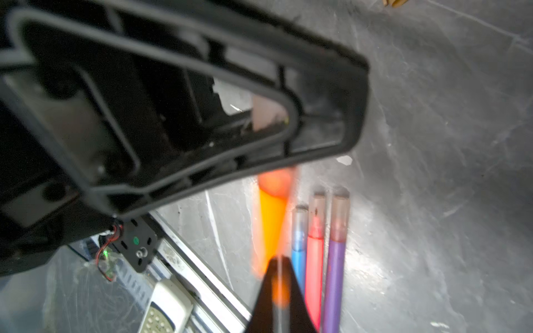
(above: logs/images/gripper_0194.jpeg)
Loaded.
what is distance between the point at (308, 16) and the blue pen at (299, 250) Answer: 21.0 cm
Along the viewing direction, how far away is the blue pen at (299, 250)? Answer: 18.0 cm
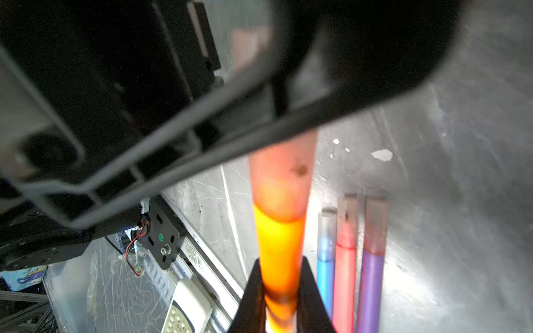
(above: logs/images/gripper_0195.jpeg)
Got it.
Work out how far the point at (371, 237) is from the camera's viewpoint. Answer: 13.8 cm
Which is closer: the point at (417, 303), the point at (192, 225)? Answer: The point at (417, 303)
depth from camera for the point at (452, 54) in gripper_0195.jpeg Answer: 12.2 cm
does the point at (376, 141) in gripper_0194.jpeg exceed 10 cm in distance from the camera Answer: Yes
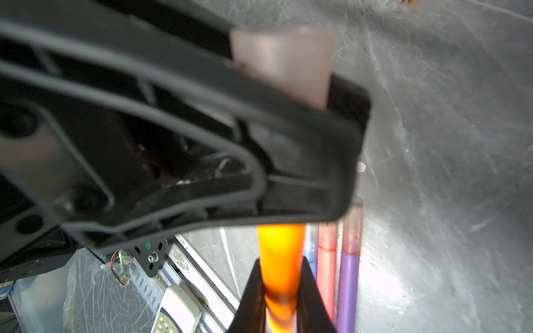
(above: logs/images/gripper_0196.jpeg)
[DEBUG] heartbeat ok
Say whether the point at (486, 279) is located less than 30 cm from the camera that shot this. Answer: Yes
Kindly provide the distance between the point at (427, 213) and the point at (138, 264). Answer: 36.3 cm
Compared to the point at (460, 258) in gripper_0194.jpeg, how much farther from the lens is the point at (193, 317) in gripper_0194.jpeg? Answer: 8.9 cm
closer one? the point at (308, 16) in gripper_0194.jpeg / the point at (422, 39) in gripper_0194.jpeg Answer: The point at (422, 39) in gripper_0194.jpeg
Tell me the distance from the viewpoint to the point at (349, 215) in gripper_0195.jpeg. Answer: 14.4 cm
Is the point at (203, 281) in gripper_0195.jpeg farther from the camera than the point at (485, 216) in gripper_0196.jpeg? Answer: Yes
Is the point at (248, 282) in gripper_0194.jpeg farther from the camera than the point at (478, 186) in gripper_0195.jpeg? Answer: Yes
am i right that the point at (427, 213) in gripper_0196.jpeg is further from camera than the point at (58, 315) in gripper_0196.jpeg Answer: No
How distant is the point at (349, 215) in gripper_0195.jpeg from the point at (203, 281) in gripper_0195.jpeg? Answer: 21.0 cm
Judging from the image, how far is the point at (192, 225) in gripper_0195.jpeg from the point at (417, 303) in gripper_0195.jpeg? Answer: 24.5 cm
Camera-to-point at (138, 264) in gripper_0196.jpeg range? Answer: 27.4 cm
